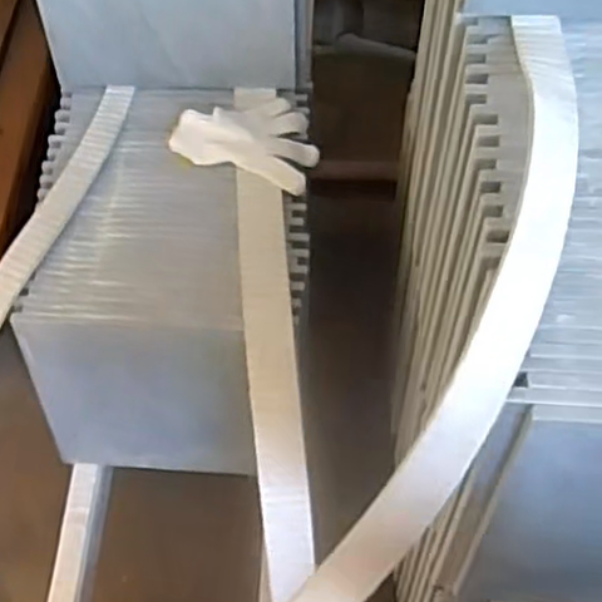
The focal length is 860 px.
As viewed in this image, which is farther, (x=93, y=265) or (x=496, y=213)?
(x=93, y=265)

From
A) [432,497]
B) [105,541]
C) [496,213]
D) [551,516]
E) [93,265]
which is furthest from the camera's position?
[105,541]

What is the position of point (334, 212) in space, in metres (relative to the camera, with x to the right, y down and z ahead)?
(0.051, -0.140, 1.362)

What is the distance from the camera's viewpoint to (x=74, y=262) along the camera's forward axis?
95.1 cm

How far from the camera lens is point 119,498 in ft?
3.908

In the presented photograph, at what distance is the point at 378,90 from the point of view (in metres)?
1.457

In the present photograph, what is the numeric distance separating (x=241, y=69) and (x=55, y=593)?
691 mm

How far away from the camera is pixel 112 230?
38.11 inches

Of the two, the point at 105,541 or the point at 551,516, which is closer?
the point at 551,516

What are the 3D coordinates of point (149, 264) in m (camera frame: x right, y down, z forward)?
(-0.172, -0.042, 0.968)

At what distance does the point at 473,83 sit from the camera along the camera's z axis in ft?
2.228

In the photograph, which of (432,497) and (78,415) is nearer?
(432,497)

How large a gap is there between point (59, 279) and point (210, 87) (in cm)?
31.4

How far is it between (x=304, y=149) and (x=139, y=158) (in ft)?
0.647

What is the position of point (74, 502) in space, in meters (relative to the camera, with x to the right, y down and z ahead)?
(-0.295, 0.261, 1.115)

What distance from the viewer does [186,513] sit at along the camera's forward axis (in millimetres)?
1217

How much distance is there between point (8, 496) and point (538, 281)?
927 millimetres

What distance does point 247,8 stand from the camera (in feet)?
3.215

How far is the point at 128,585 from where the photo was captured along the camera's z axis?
1182 millimetres

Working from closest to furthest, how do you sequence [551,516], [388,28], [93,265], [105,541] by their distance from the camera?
1. [551,516]
2. [93,265]
3. [105,541]
4. [388,28]

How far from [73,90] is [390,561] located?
0.748 metres

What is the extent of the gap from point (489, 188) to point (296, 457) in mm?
388

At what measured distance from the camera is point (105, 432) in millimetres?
1032
